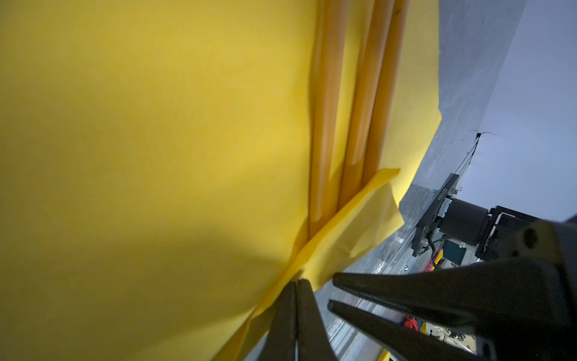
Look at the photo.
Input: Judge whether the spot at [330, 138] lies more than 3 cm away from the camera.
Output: yes
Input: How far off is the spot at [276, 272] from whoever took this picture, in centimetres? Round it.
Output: 8 cm
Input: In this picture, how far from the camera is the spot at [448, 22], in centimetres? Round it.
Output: 13 cm
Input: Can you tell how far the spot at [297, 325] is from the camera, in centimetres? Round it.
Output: 8 cm
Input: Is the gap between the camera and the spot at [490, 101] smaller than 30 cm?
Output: no
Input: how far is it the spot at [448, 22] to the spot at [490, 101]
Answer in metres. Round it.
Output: 0.51 m
